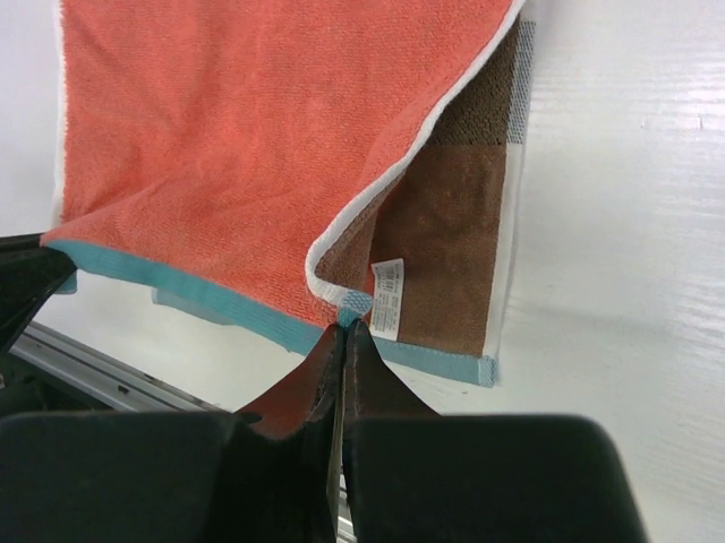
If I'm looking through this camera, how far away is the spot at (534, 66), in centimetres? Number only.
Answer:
17.8
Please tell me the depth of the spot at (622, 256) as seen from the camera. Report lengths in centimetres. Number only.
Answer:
17.8
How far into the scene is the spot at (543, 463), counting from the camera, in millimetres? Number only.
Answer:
31
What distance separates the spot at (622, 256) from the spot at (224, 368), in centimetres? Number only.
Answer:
25.8
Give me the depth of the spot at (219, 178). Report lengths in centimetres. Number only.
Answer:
24.2
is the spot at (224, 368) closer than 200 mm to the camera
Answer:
Nope
